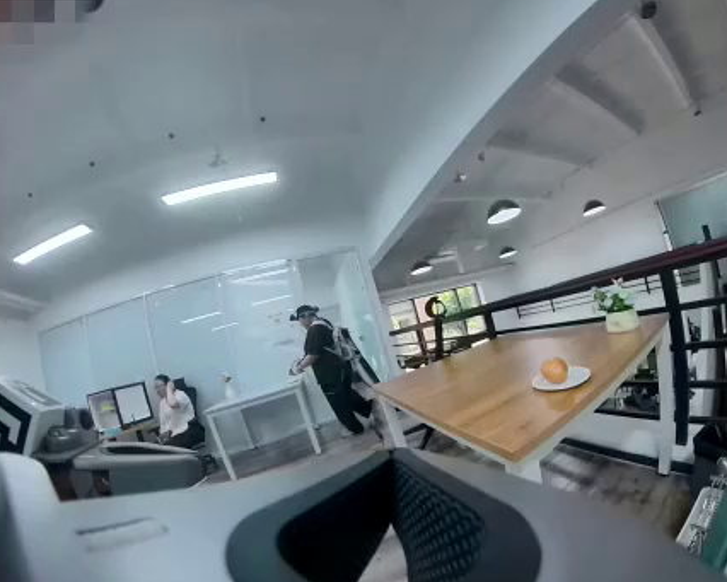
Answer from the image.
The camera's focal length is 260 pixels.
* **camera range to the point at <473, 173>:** 157.0 in
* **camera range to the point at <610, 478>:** 25.2 in
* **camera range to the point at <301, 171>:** 129.5 in
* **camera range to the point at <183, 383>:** 105.8 in
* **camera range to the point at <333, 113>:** 103.9 in
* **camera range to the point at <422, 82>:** 68.6 in
